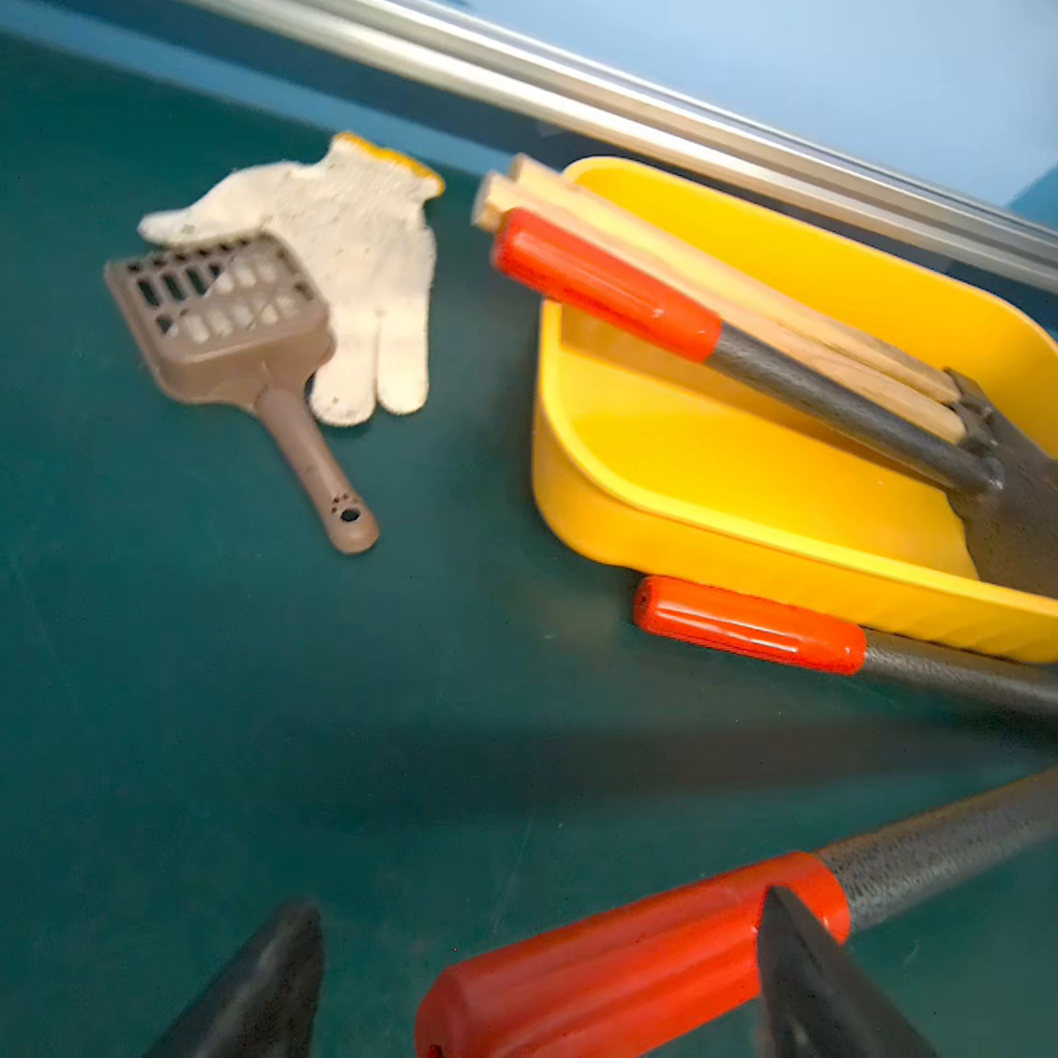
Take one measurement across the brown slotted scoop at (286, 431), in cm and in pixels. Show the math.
True size ≈ 16.4 cm
Endpoints: (193, 248), (347, 552)
Size in the image = √((347 − 193)² + (552 − 248)²) = 341 px
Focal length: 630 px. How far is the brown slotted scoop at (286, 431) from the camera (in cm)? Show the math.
Distance from the camera = focal length × true size / size in the image = 630 × 16.4 / 341 = 30.3 cm
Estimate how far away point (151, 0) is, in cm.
37.3
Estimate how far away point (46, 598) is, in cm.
23.3
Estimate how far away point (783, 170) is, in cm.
41.6
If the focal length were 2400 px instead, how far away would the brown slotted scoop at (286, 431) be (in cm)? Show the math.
Distance from the camera = focal length × true size / size in the image = 2400 × 16.4 / 341 = 115.4 cm
